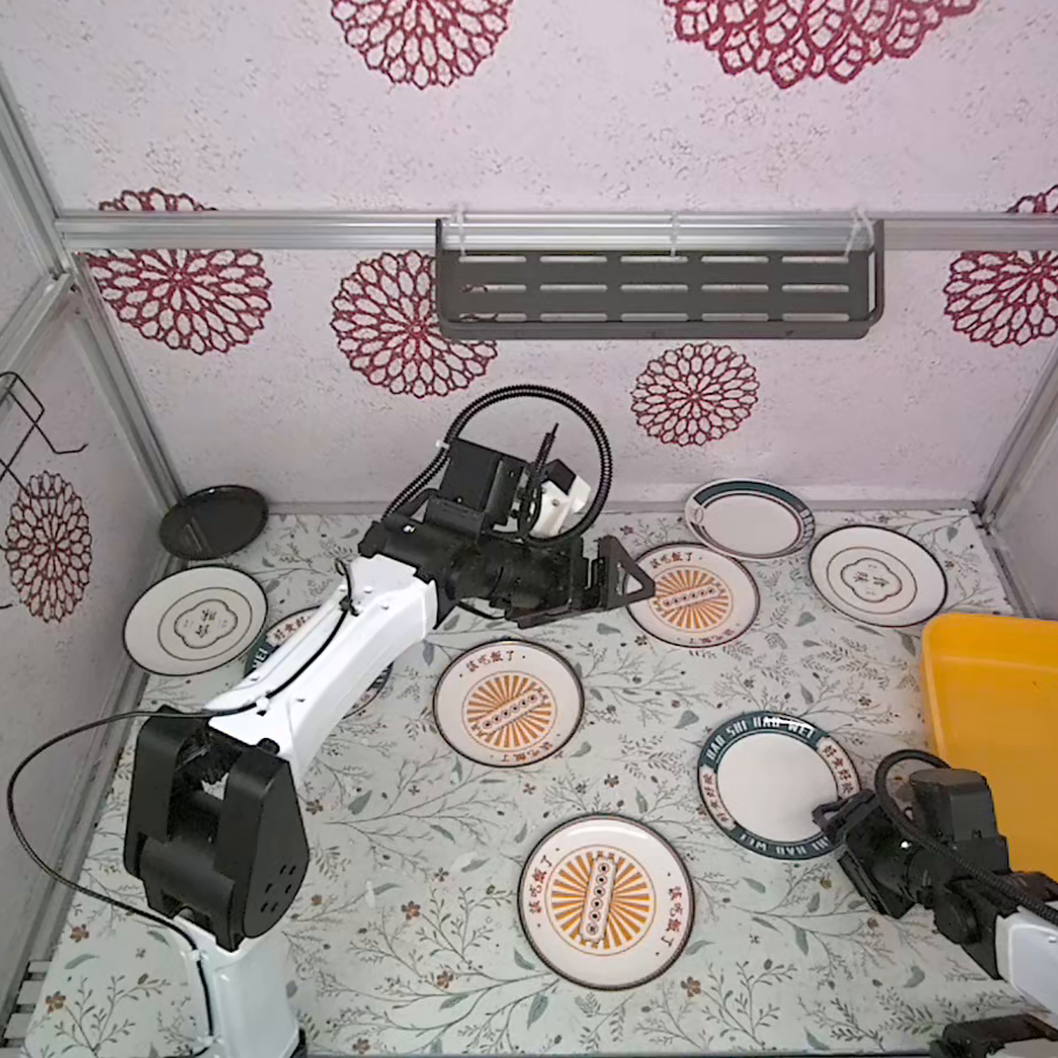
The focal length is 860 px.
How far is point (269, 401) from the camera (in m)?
1.146
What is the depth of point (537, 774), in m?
0.979
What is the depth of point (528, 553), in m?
0.747
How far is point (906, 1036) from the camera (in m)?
0.802
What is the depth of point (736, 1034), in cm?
80.3
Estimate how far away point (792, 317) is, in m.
0.972
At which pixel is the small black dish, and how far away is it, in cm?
(216, 522), 121.6 cm
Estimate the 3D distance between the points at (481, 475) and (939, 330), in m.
0.719
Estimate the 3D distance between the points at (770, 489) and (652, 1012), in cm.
74.5
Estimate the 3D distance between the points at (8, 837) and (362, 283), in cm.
74.0
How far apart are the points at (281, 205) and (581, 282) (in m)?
0.340
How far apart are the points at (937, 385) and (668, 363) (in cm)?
36.3
